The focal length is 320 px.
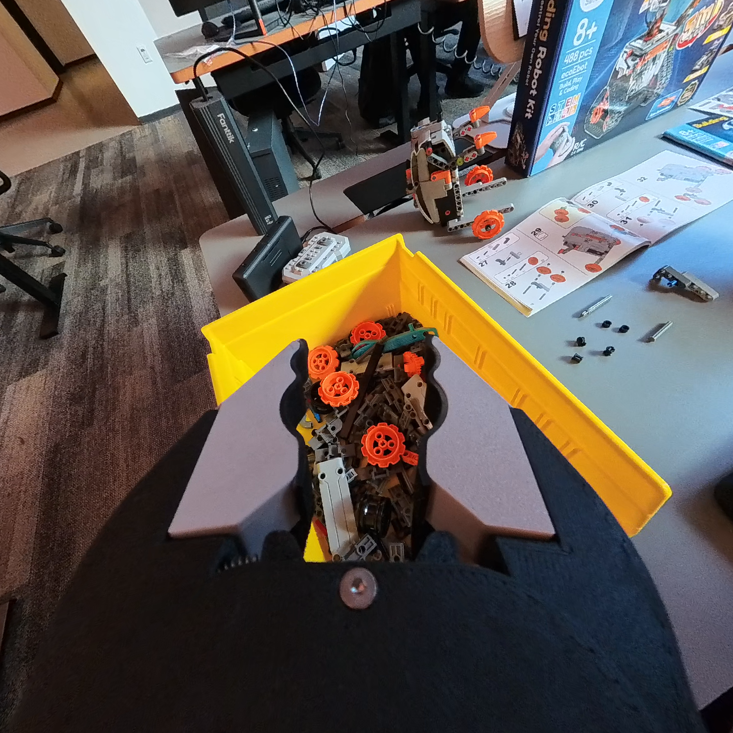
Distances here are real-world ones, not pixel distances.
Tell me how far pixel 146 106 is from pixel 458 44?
3.192 m

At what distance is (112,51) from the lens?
295.6 centimetres

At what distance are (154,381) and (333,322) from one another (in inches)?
53.52

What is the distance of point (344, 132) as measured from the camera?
2.353 m

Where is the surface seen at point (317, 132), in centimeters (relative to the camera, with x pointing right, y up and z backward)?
(-35.2, 166.8, -226.1)

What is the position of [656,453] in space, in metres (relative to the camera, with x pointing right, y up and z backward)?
(0.240, -0.072, -0.260)

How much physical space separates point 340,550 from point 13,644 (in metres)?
1.387

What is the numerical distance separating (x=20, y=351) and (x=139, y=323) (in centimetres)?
67.4

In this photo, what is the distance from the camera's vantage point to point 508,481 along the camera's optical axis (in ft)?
0.232

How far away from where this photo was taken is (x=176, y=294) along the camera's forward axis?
5.518ft

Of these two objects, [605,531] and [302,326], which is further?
[302,326]

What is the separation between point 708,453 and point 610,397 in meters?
0.076

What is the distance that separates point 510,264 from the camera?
40.1cm

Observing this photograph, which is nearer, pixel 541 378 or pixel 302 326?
pixel 541 378

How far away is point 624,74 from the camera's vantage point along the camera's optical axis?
43.1 cm

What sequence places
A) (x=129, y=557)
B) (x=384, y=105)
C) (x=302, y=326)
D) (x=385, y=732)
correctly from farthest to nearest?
(x=384, y=105) → (x=302, y=326) → (x=129, y=557) → (x=385, y=732)

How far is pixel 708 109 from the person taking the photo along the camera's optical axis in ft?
1.642

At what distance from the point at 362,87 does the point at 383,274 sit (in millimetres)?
2622

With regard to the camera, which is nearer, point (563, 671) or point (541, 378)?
point (563, 671)

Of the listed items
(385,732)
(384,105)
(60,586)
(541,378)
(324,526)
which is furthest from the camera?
(384,105)

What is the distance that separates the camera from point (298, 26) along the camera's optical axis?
1.183 m

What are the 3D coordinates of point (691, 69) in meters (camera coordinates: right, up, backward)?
(0.483, 0.442, -0.469)

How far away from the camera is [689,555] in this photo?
222 millimetres
